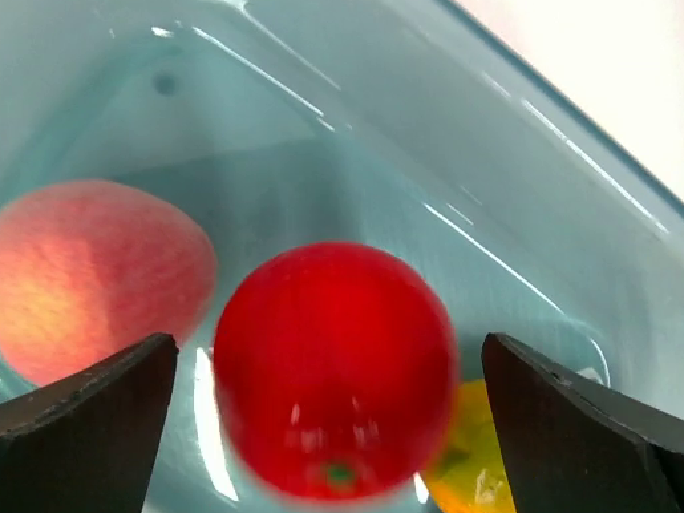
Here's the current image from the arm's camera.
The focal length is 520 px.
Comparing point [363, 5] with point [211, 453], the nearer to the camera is point [363, 5].
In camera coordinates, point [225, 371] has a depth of 158 millimeters.
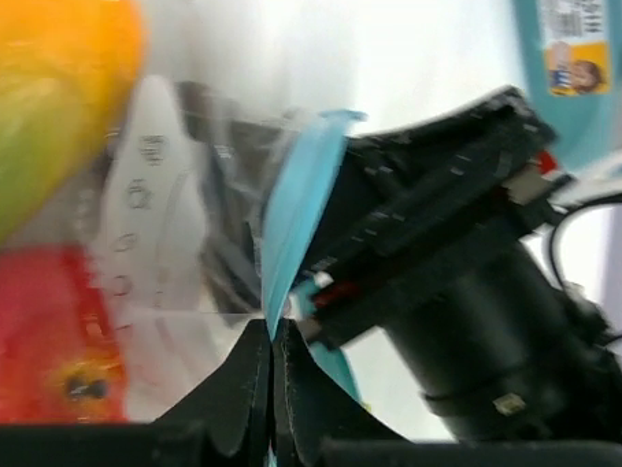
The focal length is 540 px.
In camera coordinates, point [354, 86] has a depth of 323 millimeters.
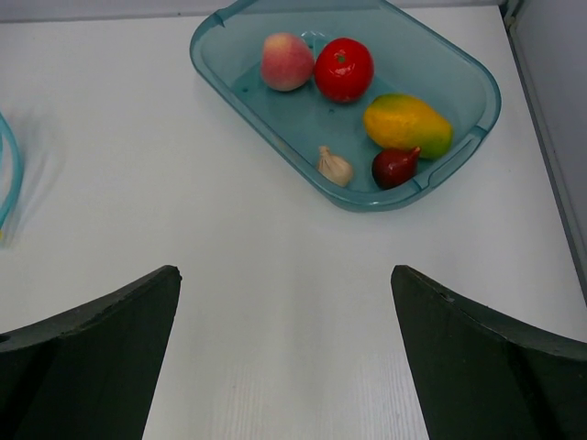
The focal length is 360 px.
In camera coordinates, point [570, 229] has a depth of 409 millimeters.
